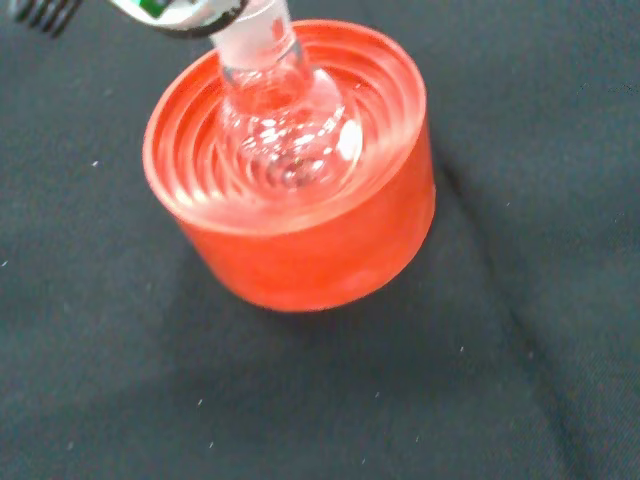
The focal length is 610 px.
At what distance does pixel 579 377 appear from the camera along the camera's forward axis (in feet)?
0.608

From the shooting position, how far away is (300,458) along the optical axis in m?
0.188

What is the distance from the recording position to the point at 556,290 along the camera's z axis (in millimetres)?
202

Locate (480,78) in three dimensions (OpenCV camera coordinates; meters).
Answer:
(0.067, -0.069, 0.261)

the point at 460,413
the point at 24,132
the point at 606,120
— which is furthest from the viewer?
the point at 24,132

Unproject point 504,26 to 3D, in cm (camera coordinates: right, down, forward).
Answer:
(8.1, -9.6, 27.5)

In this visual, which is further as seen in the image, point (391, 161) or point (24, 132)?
point (24, 132)

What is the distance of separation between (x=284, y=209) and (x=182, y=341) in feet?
0.210

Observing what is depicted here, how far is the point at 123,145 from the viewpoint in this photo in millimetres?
280

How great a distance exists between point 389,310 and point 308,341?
0.030 meters

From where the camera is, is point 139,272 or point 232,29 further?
point 139,272

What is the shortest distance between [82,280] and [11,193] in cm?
6.8

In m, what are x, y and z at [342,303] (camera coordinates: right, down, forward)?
(0.007, 0.022, 0.212)

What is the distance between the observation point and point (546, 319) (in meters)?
0.197

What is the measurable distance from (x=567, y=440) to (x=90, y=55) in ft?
0.939

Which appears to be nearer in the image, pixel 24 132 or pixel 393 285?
pixel 393 285

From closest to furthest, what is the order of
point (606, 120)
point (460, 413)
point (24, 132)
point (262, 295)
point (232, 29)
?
1. point (232, 29)
2. point (460, 413)
3. point (262, 295)
4. point (606, 120)
5. point (24, 132)

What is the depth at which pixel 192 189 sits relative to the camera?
7.84 inches

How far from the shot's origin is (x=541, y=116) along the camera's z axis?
243 millimetres

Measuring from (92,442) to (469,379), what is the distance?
0.409 feet

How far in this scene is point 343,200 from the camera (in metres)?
0.177

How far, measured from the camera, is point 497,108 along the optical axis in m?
0.250

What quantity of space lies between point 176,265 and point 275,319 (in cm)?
4.9
